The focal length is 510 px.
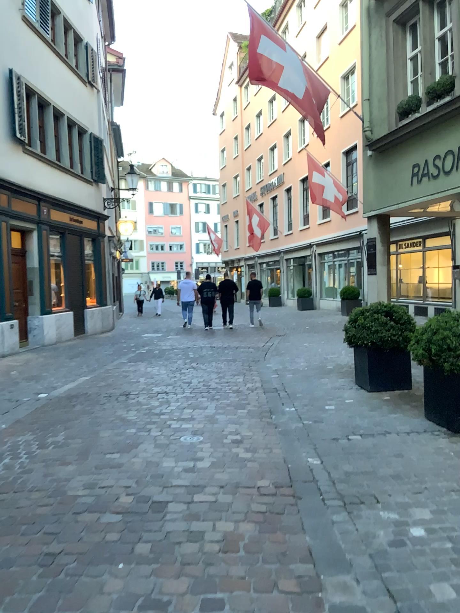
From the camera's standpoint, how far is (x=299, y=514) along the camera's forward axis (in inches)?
112

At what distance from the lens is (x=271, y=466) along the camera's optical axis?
3.56 m

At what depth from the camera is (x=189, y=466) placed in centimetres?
352

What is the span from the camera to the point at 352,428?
4.41 m

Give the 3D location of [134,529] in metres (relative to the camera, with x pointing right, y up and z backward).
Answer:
(-0.49, -1.18, -2.63)

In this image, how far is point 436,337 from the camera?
163 inches

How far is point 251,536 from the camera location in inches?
102

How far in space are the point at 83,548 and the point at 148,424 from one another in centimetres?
213

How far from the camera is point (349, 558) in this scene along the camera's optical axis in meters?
2.40

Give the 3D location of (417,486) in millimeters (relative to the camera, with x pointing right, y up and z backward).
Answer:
(1166, -1157, -3170)

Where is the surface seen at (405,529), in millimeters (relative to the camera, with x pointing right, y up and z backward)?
(909, -1187, -2641)

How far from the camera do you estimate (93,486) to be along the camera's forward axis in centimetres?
321

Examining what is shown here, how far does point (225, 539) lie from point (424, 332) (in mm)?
2705

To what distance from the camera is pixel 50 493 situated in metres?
3.13
